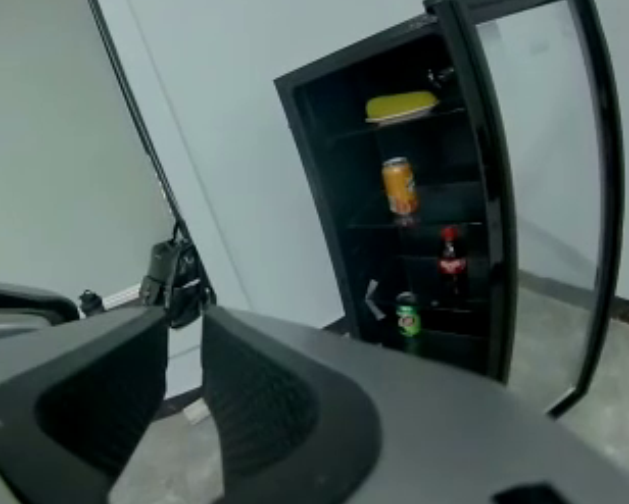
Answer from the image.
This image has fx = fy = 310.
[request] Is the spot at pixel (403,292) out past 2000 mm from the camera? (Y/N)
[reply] N
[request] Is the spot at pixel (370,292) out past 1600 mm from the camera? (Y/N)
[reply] N
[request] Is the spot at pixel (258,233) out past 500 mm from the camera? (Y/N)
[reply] Y
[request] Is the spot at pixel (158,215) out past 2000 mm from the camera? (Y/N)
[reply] N
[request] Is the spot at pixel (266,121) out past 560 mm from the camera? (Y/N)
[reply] Y
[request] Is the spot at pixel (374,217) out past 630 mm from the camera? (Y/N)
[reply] Y
